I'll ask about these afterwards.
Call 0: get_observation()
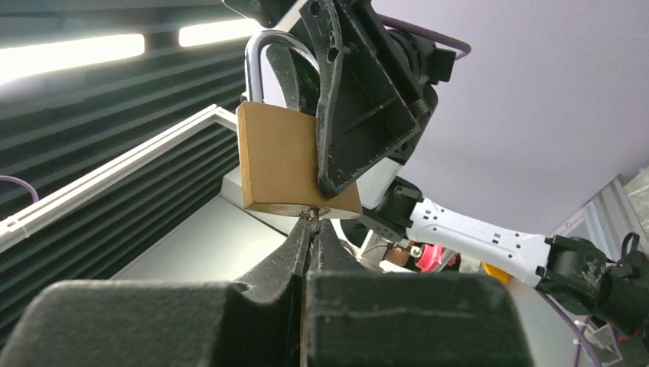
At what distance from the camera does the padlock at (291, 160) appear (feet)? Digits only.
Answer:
0.5
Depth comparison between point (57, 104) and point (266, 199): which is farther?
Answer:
point (57, 104)
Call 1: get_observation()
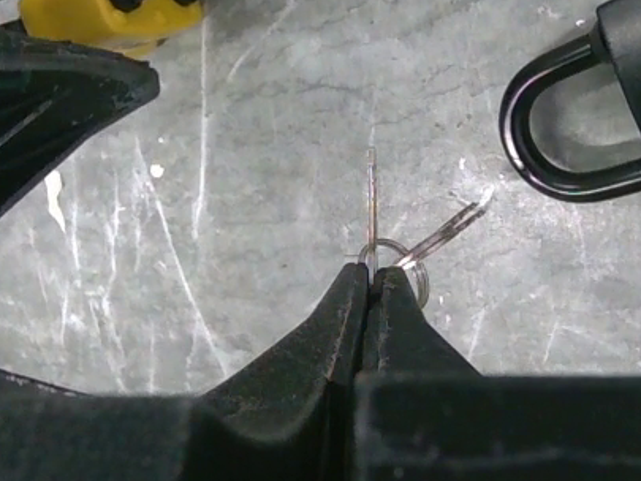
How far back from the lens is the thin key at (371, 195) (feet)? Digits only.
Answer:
0.8
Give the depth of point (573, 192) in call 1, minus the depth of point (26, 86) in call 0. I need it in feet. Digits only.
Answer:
-5.3
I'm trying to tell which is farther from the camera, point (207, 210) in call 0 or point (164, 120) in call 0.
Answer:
point (207, 210) in call 0
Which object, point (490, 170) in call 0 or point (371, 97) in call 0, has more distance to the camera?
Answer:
point (490, 170) in call 0
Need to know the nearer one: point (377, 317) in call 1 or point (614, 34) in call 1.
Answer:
point (377, 317) in call 1
